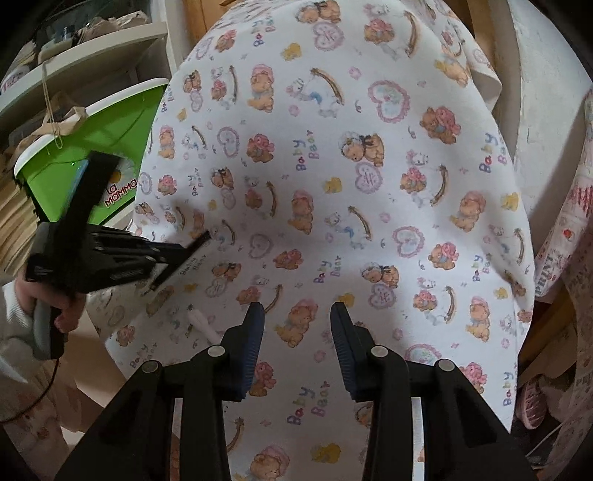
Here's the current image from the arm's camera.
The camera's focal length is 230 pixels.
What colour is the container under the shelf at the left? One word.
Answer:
Green
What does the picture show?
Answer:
A gripper's black jaws point at a white cloth with a teddy-bear print, while a hand at the left holds another black gripper-like device.
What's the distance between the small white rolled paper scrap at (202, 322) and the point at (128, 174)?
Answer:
464 mm or so.
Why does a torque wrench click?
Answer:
It clicks to signal that the set tightening force has been reached.
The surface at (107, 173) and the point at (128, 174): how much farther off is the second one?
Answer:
Looks like 306 mm.
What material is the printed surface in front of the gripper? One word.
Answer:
Cloth
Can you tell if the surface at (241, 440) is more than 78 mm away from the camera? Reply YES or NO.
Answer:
YES
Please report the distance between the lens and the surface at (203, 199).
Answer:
The depth is 291 mm.
